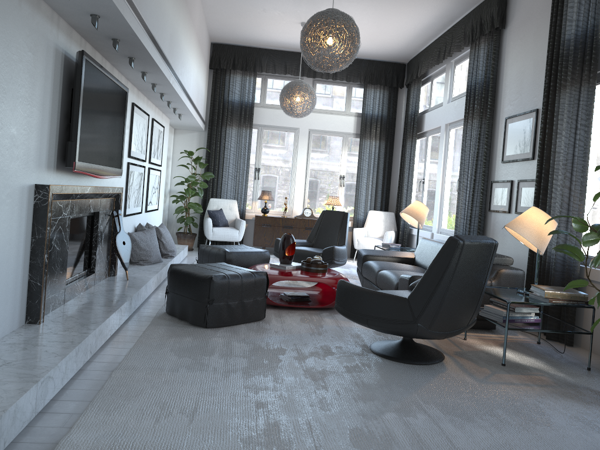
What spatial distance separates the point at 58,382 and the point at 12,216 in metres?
0.86

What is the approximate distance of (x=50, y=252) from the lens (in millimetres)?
3027

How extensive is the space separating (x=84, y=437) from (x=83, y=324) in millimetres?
1100

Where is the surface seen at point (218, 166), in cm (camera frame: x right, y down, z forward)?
(-132, -60, 837)

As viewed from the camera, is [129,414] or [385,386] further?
[385,386]

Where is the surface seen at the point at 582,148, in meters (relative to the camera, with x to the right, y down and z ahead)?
(2.13, -0.42, 3.92)

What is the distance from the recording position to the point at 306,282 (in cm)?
582

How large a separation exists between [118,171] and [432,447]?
3.07m

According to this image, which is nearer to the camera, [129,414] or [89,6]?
[129,414]

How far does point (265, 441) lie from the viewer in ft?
6.59

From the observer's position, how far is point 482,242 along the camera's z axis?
9.63ft

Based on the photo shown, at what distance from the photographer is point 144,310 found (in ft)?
13.0

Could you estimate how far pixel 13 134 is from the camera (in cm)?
252

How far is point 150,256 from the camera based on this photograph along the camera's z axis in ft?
17.2

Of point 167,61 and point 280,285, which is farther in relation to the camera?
point 280,285

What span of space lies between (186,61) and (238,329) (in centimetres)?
318

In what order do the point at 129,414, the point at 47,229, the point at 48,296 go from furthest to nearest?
the point at 48,296 > the point at 47,229 > the point at 129,414

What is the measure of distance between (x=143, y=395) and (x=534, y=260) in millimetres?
3386

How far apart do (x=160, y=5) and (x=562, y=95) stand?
3260 millimetres

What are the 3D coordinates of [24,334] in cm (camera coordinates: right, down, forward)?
(-140, 66, 264)

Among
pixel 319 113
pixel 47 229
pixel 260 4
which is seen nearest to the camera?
pixel 47 229

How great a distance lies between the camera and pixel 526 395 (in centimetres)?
276

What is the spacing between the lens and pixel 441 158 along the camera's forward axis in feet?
23.1
